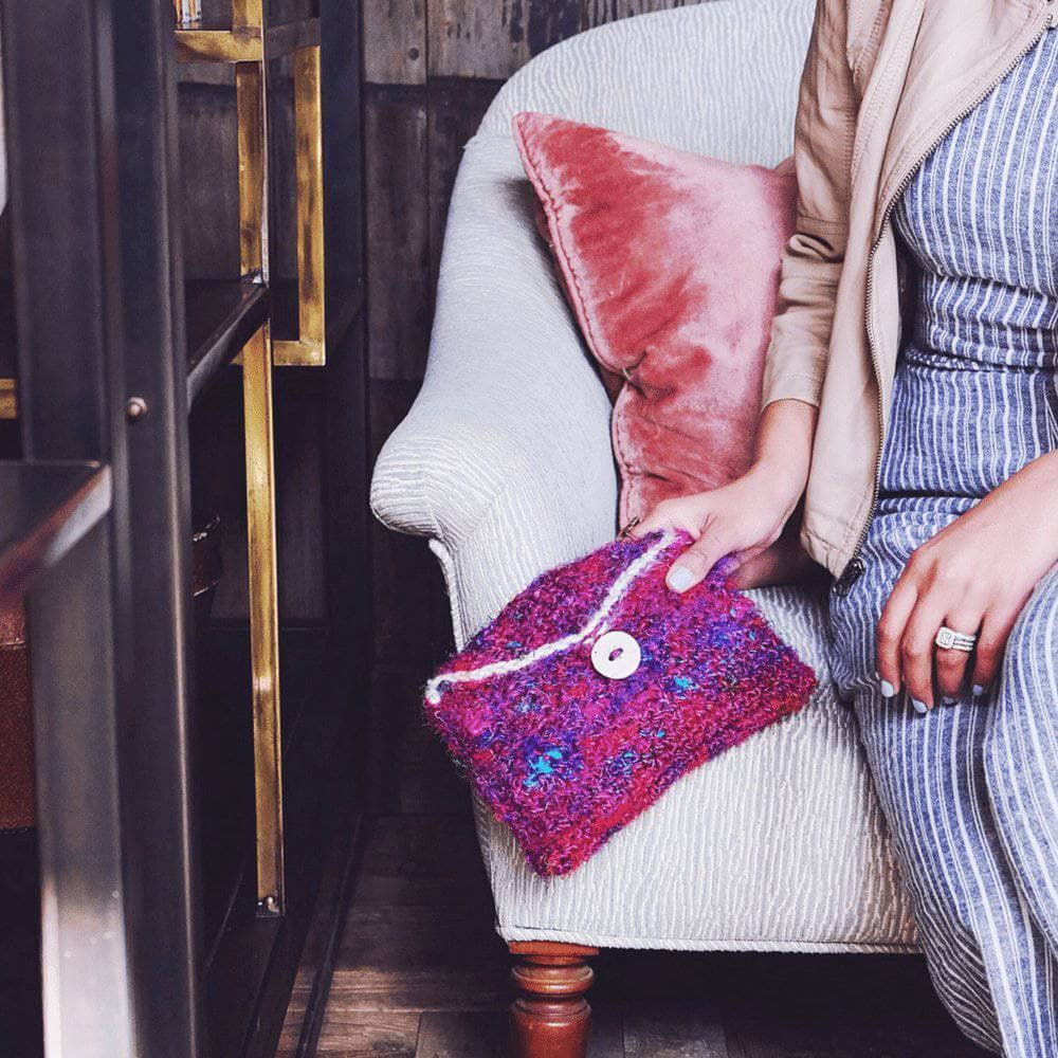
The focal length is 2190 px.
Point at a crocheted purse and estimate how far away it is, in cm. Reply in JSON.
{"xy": [606, 695], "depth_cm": 163.5}
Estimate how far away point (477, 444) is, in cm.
169.0
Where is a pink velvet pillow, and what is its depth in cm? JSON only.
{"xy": [667, 294], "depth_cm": 193.7}
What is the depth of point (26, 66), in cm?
117.9
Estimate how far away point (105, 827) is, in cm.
119.2
